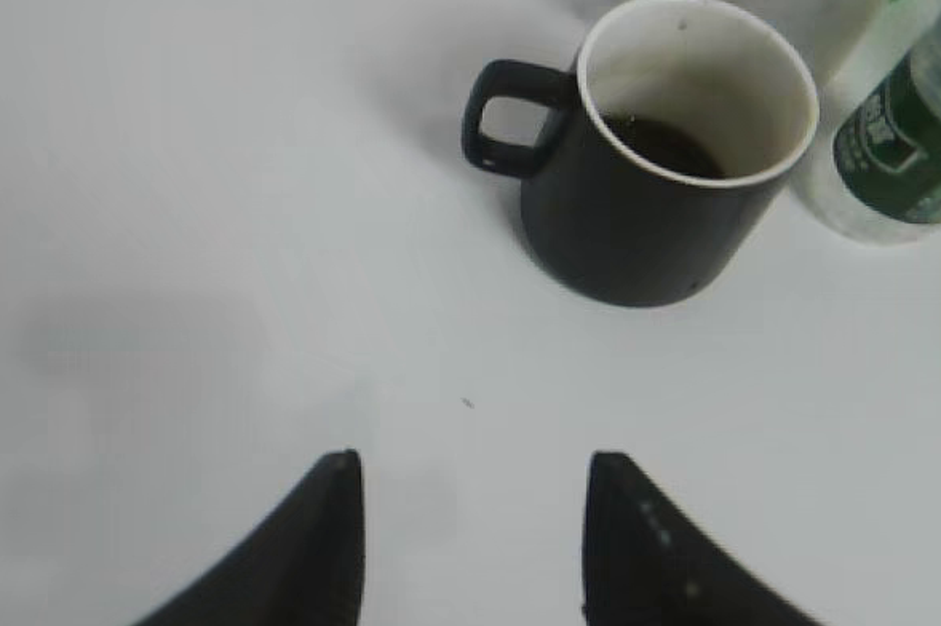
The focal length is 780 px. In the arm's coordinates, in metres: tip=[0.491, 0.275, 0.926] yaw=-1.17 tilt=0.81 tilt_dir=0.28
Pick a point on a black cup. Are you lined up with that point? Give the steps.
Black cup: pixel (636, 230)
Going straight down, the gripper lands at: (406, 603)
Gap right in the image ≈ 0.071 m
Gap up in the image ≈ 0.117 m
Image right, in the arm's axes = (cos(yaw), sin(yaw)) = (cos(-1.17), sin(-1.17)) = (0.390, -0.921)
Image up, in the arm's axes = (-sin(yaw), cos(yaw)) = (0.921, 0.390)
Move = gap right × image right + gap up × image up = 0.071 × (0.390, -0.921) + 0.117 × (0.921, 0.390) = (0.135, -0.020) m
New position = tip + move = (0.491, 0.275) + (0.135, -0.020) = (0.626, 0.255) m
Distance to move = √(0.135² + (-0.020)²) = 0.136 m
Lined up (within 0.02 m)? 0.136 ≥ 0.02, so no
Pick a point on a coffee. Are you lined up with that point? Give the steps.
Coffee: pixel (660, 142)
Going straight down, the gripper lands at: (406, 603)
Gap right in the image ≈ 0.096 m
Gap up in the image ≈ 0.175 m
Image right, in the arm's axes = (cos(yaw), sin(yaw)) = (cos(-1.17), sin(-1.17)) = (0.390, -0.921)
Image up, in the arm's axes = (-sin(yaw), cos(yaw)) = (0.921, 0.390)
Move = gap right × image right + gap up × image up = 0.096 × (0.390, -0.921) + 0.175 × (0.921, 0.390) = (0.199, -0.020) m
New position = tip + move = (0.491, 0.275) + (0.199, -0.020) = (0.690, 0.255) m
Distance to move = √(0.199² + (-0.020)²) = 0.200 m
Lined up (within 0.02 m)? 0.200 ≥ 0.02, so no
